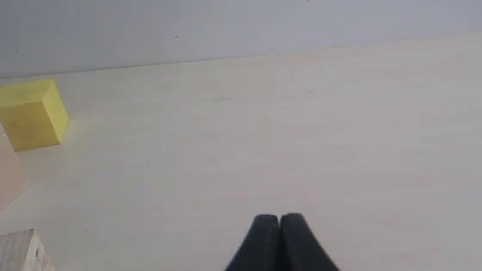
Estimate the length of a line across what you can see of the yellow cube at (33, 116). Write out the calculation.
Actual size: about 7.8 cm
Edges: (29, 82), (38, 146)
Size in pixels = sqrt((38 - 29)^2 + (146 - 82)^2) = 65 px
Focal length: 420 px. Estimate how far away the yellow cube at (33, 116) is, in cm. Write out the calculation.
Distance = focal length * actual size / size in pixels = 420 * 7.8 / 65 = 50.4 cm
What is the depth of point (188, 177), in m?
0.434
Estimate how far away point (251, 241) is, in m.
0.099
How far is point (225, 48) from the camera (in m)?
0.680
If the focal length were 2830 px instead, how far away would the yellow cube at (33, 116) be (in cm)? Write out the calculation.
Distance = focal length * actual size / size in pixels = 2830 * 7.8 / 65 = 339.6 cm
